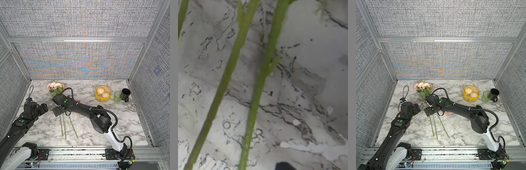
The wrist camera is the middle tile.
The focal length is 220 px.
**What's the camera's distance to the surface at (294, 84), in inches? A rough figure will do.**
About 7 in.

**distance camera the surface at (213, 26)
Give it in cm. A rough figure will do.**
About 16 cm.

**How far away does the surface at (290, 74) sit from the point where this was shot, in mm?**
About 180 mm.

